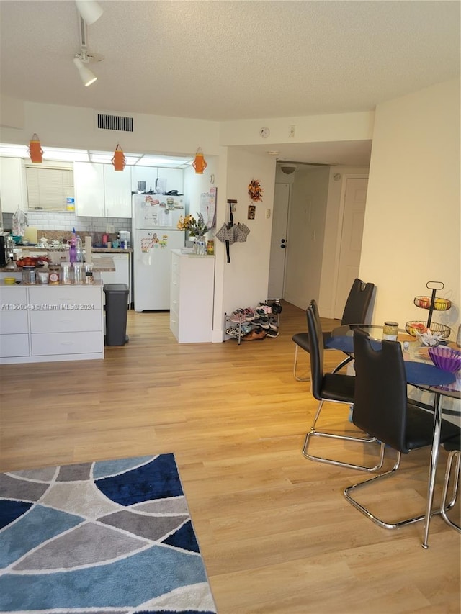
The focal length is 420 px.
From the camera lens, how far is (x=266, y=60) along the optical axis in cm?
276

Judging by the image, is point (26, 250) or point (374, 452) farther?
point (26, 250)

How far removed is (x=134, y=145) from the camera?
4.52 meters

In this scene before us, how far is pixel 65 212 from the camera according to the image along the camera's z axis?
663 cm

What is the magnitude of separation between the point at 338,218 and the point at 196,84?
3576mm

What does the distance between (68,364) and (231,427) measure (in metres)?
1.97

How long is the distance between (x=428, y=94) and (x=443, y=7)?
1233mm

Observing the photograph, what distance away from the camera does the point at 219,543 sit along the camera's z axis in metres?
2.01

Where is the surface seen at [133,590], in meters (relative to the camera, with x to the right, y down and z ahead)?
(-0.40, 1.16, 1.73)

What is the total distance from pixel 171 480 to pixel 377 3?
8.83ft

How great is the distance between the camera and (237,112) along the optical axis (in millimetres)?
4199

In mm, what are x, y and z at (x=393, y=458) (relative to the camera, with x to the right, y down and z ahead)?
(1090, 1011, 2834)

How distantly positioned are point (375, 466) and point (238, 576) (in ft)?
4.14

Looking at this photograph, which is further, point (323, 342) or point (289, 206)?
point (289, 206)

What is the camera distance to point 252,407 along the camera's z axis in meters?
3.46

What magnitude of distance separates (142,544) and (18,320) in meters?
2.83

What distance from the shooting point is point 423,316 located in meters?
3.33

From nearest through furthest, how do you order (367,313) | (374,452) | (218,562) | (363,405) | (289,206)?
(218,562), (363,405), (374,452), (367,313), (289,206)

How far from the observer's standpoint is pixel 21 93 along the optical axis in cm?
389

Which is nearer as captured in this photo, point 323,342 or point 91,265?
point 323,342

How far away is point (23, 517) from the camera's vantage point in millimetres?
2127

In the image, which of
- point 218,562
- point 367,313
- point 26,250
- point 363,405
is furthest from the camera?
point 26,250

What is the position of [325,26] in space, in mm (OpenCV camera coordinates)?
(509, -1495, 2264)
